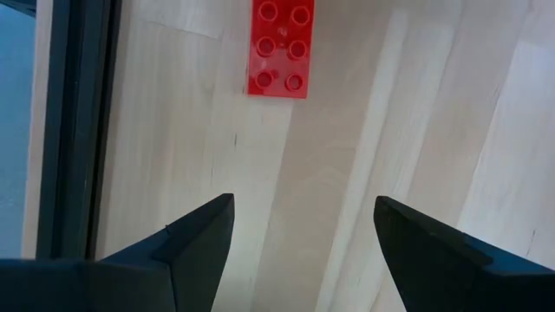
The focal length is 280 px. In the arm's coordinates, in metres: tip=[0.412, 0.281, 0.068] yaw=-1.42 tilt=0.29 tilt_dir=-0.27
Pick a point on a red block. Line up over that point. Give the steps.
Red block: at (279, 47)
Going straight down, the gripper lands at: (283, 180)
Offset right in the image ≈ -0.005 m
Offset up in the image ≈ 0.073 m
Image right, in the arm's axes = (cos(yaw), sin(yaw)) = (cos(-1.42), sin(-1.42)) = (0.150, -0.989)
Image up, in the arm's axes = (-sin(yaw), cos(yaw)) = (0.989, 0.150)
Move = offset right · image right + offset up · image up = -0.005 · (0.150, -0.989) + 0.073 · (0.989, 0.150) = (0.071, 0.016) m
New position = tip + move = (0.412, 0.281) + (0.071, 0.016) = (0.483, 0.297) m
Length of the move = √(0.071² + 0.016²) = 0.073 m
Lined up before the move (within 0.02 m)? 0.073 ≥ 0.02, so no
